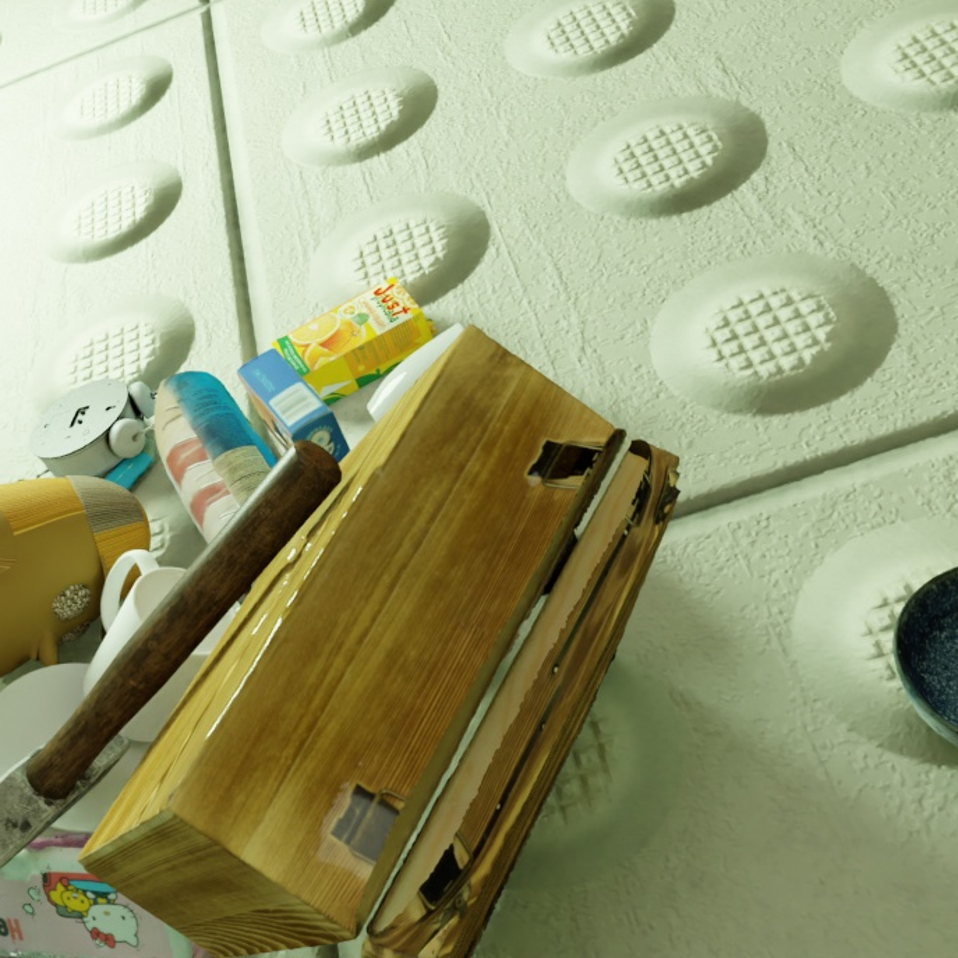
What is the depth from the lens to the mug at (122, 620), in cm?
84.5
